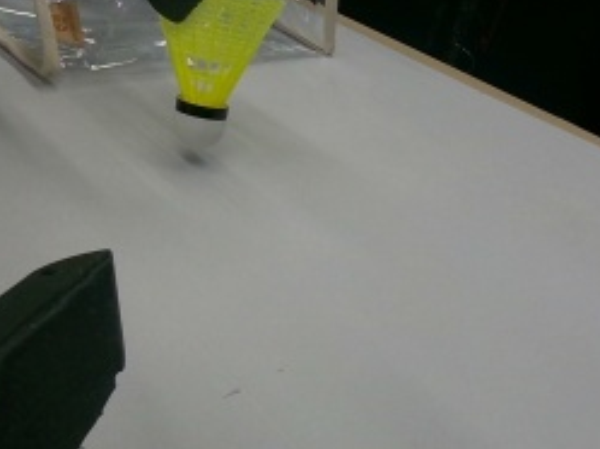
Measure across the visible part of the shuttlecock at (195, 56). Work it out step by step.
True size ≈ 3.8 cm
Edges: (167, 43), (239, 77)
Apparent size = √((239 - 167)² + (77 - 43)²) = 80 px
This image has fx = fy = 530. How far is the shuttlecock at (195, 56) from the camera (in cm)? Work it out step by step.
Depth = focal length × true size / apparent size = 530 × 3.8 / 80 = 25.2 cm
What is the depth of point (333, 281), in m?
0.23
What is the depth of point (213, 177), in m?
0.27
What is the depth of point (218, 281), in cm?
21.3
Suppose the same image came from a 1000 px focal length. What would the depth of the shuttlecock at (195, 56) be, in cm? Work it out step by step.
Depth = focal length × true size / apparent size = 1000 × 3.8 / 80 = 47.5 cm
